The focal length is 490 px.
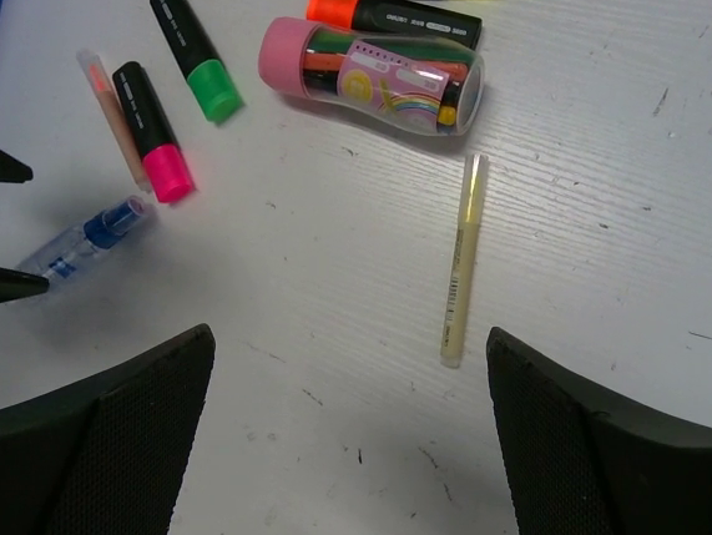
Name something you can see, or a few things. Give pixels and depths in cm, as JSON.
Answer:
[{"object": "green-capped highlighter", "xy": [195, 51], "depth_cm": 32.6}, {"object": "pale stick", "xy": [461, 261], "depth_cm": 27.0}, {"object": "orange-capped highlighter", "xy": [394, 15], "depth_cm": 28.2}, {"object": "pink tube", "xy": [369, 74], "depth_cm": 25.7}]

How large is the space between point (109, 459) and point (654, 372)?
25.0cm

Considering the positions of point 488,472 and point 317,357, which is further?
point 317,357

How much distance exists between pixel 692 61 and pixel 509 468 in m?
0.235

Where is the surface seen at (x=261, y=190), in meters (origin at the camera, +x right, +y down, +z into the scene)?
(-0.062, -0.050, 0.323)

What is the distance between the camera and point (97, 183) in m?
0.370

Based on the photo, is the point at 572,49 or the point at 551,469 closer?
the point at 551,469

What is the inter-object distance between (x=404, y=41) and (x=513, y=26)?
68 millimetres

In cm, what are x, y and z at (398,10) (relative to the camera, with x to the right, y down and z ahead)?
(2.4, -14.7, 28.1)

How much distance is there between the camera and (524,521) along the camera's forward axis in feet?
0.360

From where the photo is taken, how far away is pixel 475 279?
0.274m

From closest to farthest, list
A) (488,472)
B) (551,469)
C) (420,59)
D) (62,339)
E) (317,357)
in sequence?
(551,469) → (420,59) → (488,472) → (317,357) → (62,339)

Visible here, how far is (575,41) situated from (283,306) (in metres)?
0.226

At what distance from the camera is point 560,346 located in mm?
258

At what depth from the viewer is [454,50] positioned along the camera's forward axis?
244mm

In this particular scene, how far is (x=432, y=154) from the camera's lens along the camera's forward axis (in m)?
0.285

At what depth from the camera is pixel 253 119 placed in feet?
1.071

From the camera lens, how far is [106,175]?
368mm
